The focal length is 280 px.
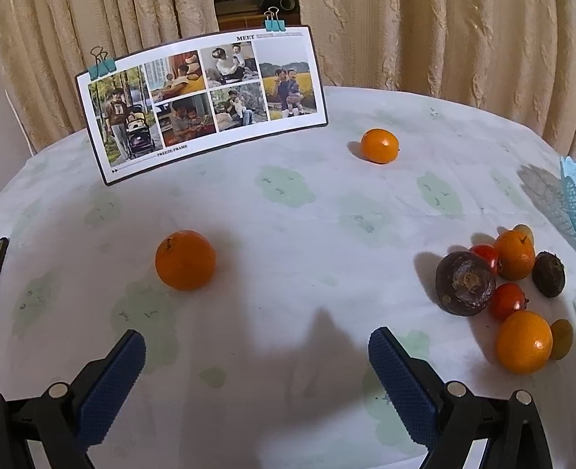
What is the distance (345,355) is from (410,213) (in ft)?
0.45

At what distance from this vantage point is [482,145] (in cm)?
33.6

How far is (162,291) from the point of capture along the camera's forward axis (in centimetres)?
16.7

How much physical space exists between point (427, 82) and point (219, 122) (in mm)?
566

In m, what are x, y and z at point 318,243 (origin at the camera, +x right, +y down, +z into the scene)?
(0.021, 0.006, 0.196)

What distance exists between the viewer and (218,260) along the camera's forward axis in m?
0.19

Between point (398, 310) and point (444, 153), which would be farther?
point (444, 153)

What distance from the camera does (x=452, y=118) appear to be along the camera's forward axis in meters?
0.41

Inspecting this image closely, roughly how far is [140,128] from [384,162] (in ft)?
0.88

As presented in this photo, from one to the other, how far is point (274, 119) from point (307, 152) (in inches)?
2.76

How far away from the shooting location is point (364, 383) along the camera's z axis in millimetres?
124

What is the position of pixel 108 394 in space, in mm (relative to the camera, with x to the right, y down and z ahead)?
(-56, 51, 64)

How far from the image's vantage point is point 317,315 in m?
0.15

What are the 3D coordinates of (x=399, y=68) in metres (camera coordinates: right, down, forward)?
(0.321, -0.460, 0.627)

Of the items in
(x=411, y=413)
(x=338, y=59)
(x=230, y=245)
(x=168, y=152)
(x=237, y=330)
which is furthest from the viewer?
(x=338, y=59)

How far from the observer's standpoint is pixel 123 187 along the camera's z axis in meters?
0.26

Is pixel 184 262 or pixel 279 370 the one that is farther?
pixel 184 262

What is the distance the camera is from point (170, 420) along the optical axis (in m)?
0.11

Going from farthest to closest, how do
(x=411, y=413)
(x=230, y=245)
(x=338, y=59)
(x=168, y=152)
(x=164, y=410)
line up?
(x=338, y=59) → (x=168, y=152) → (x=230, y=245) → (x=164, y=410) → (x=411, y=413)

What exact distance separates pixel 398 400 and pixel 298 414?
5.7 centimetres

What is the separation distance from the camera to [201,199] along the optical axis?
0.779 feet

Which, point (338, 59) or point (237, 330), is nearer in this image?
point (237, 330)

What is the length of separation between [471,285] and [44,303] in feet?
1.01
